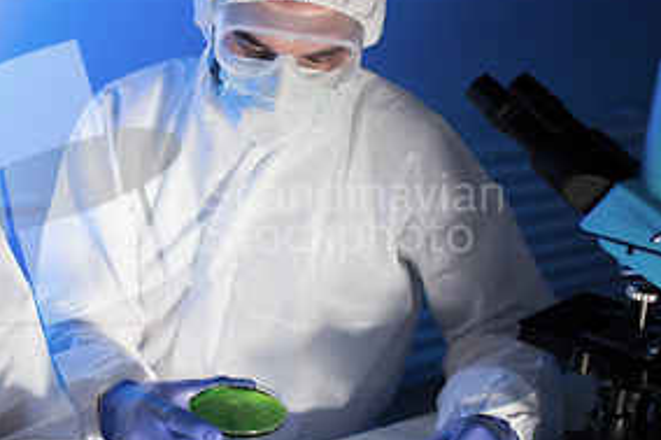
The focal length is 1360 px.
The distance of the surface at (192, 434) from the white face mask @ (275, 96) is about 1.2 feet.
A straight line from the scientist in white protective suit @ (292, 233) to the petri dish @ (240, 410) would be 0.9 feet long.
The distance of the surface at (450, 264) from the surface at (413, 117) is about 0.5 feet.
